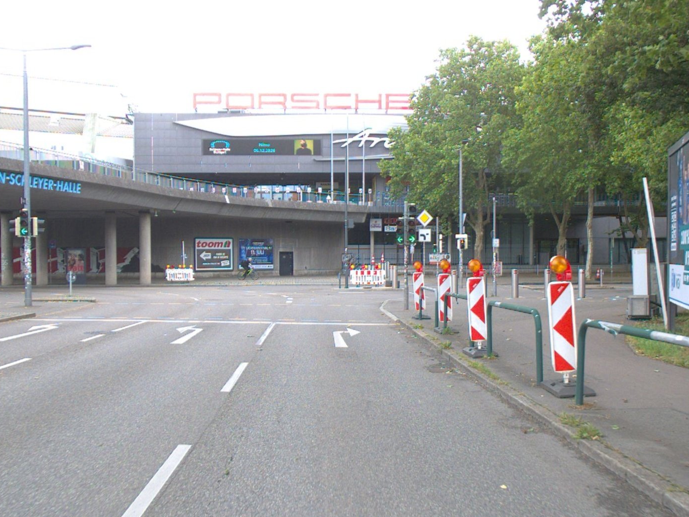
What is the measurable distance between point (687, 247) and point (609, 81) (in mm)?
9197

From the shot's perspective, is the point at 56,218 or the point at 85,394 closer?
the point at 85,394

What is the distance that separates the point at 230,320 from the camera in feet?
73.7

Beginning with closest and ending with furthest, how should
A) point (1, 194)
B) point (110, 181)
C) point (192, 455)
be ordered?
1. point (192, 455)
2. point (1, 194)
3. point (110, 181)

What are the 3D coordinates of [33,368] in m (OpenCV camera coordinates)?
(-4.56, 1.53, 11.71)

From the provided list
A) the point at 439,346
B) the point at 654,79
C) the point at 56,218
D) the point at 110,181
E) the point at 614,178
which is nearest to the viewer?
the point at 439,346

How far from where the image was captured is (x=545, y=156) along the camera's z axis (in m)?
58.5

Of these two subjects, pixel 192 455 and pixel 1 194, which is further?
pixel 1 194

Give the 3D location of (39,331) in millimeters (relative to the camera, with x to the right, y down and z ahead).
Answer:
(-6941, 1581, 18187)

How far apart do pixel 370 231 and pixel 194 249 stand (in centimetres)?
1691

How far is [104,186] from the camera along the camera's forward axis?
1973 inches

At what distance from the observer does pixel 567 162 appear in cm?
5799

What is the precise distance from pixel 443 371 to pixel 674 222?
18.8ft

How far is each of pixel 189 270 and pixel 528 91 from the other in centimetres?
3784

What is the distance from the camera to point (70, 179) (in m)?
46.9

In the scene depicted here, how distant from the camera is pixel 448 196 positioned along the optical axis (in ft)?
238

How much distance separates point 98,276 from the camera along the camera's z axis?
67.6 meters

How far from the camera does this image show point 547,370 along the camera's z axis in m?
11.3

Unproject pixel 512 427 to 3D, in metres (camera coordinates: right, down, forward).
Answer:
(1.65, 1.58, 7.89)

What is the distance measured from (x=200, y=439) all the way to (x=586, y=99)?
17632 mm

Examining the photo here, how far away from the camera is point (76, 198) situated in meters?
49.3

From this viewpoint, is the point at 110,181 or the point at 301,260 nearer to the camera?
the point at 110,181

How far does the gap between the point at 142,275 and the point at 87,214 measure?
25.3 feet
